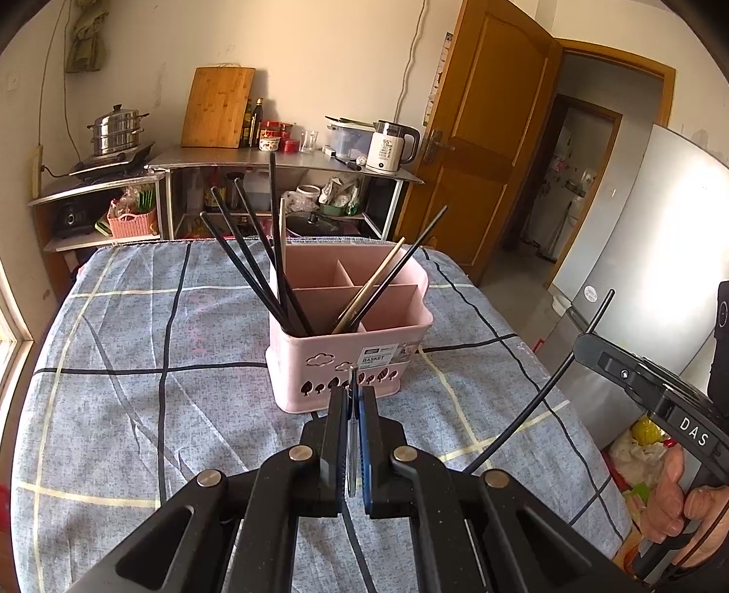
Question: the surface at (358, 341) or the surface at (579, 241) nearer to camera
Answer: The surface at (358, 341).

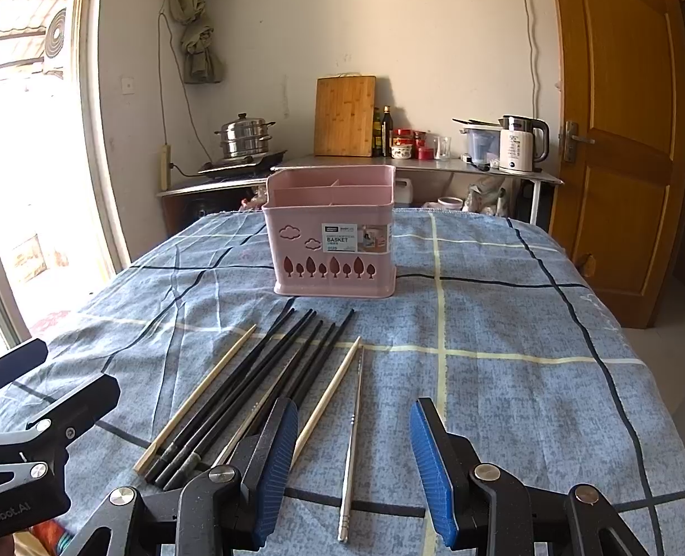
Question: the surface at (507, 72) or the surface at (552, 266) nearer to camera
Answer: The surface at (552, 266).

